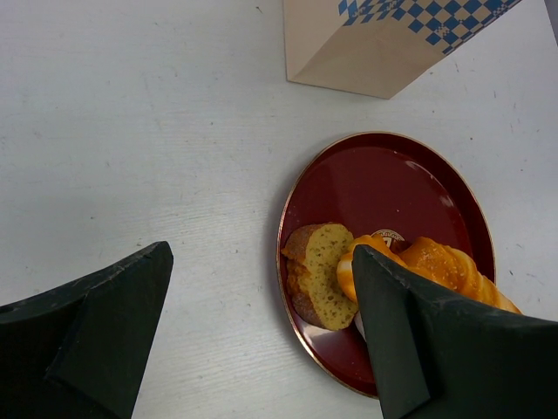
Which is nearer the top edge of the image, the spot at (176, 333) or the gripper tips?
the gripper tips
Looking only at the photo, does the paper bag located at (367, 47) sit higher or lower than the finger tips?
higher
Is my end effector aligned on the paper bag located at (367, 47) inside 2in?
nope
